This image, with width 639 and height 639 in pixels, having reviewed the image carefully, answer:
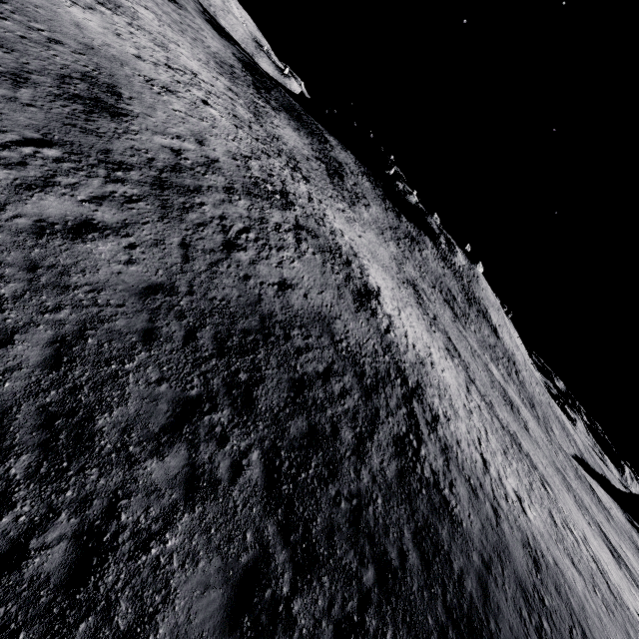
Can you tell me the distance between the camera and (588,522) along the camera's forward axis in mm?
31344

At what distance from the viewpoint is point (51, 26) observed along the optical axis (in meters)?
14.7

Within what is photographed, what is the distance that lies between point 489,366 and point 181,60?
53.7 m

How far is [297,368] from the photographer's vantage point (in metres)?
12.1

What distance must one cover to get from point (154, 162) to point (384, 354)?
14849 millimetres

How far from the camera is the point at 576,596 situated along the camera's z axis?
15.2m

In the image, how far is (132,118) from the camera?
15.1 m

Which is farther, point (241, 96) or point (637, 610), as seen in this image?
point (241, 96)

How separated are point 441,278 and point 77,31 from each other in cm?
6294

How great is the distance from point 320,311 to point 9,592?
1314cm

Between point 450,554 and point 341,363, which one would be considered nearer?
point 450,554

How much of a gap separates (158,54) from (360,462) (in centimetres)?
2946

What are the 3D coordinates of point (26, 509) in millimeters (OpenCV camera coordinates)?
(-4973, 3228, 5422)

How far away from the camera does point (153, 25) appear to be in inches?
1073

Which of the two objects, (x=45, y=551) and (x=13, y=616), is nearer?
(x=13, y=616)

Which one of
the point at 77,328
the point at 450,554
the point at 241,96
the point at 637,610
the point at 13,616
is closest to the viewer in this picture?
the point at 13,616

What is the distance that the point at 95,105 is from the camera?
44.7 feet

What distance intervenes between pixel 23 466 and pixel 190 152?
53.4ft

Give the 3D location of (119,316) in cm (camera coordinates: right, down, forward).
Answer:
(-547, -10, 873)

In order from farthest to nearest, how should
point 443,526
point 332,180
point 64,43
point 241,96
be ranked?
point 332,180
point 241,96
point 64,43
point 443,526

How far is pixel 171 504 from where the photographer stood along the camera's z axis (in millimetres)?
6785

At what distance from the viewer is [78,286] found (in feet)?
27.8

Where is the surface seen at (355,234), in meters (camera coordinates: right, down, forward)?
(4.36, -10.22, 38.25)
